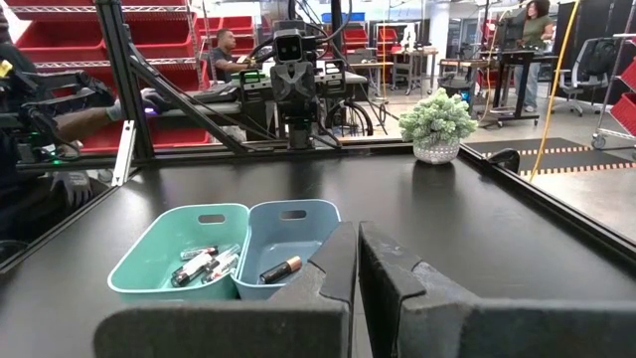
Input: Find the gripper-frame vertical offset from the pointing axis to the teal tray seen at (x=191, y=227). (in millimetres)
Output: 163 mm down
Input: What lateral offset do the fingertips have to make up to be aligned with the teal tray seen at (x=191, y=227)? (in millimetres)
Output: 194 mm to the left
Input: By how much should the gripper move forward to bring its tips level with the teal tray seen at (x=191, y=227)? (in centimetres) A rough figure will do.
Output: approximately 30 cm
